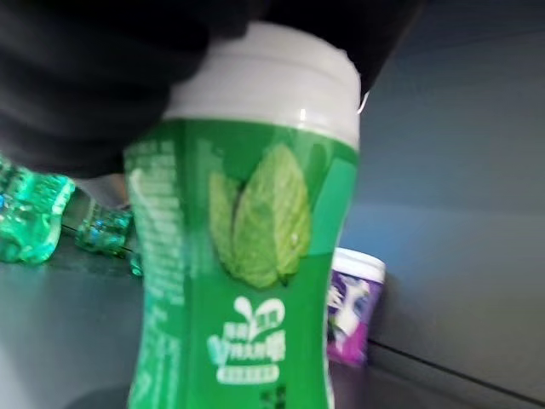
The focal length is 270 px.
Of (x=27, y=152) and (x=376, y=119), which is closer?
(x=27, y=152)

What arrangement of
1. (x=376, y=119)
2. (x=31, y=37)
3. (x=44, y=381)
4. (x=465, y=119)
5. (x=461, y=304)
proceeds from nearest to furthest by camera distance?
(x=31, y=37), (x=44, y=381), (x=461, y=304), (x=465, y=119), (x=376, y=119)

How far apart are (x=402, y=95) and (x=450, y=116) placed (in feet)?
0.288

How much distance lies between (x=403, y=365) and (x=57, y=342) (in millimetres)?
341

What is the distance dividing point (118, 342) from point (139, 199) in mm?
117

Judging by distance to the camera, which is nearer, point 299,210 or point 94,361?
point 299,210

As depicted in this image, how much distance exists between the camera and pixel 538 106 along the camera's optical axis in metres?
0.315

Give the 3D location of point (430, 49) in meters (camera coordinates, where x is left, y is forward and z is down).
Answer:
(-0.274, 0.432, -0.269)

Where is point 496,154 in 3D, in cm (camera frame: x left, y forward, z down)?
(-28.9, 32.8, -7.7)

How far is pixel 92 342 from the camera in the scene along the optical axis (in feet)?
0.446

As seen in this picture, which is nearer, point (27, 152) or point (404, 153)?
point (27, 152)

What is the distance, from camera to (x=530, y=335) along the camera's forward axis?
0.834 ft

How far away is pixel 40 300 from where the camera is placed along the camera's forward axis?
0.556 ft

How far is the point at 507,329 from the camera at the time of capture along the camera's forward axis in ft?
0.877

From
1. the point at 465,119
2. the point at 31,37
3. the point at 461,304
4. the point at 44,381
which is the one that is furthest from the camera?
the point at 465,119

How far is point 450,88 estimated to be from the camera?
1.286ft

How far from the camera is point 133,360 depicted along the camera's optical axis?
12.9cm

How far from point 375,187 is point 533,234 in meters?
0.186

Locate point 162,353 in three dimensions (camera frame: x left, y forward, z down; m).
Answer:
(0.022, 0.061, 0.030)

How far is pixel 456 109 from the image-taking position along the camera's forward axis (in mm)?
376

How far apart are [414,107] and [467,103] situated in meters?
0.069

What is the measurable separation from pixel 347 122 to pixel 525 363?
0.339 metres

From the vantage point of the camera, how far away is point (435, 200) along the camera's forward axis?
354 mm
